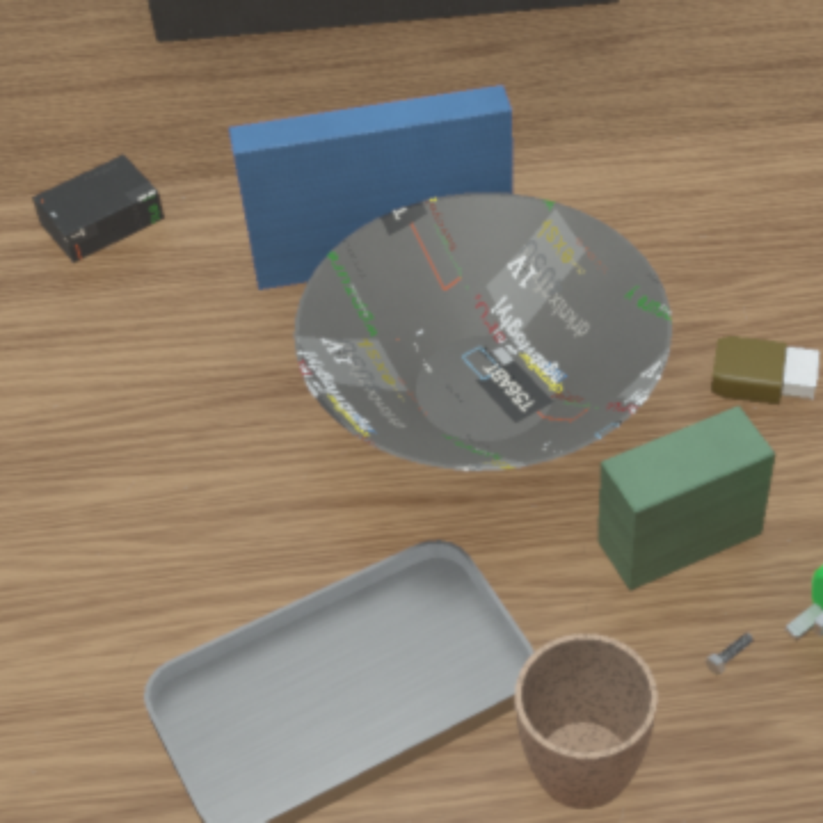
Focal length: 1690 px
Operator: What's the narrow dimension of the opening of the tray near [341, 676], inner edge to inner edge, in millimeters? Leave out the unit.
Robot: 77
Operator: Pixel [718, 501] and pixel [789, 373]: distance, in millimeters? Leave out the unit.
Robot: 100
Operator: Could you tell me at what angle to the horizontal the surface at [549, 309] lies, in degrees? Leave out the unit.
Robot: 42
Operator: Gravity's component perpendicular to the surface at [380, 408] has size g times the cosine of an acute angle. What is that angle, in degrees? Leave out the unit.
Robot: 42
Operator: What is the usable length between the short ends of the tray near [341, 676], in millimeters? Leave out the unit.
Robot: 137
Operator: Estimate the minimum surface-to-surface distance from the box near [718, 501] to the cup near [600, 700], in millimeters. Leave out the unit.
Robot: 56
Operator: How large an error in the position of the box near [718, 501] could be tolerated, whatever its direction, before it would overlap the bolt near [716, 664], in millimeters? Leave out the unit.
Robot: 40
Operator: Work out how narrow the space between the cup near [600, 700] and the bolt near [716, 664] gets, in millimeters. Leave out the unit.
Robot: 45
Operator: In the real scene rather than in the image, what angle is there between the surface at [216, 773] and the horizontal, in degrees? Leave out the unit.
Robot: 0
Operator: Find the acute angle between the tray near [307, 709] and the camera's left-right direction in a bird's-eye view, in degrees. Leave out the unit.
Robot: 28
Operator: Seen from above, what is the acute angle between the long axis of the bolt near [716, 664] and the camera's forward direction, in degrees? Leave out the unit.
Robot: 56
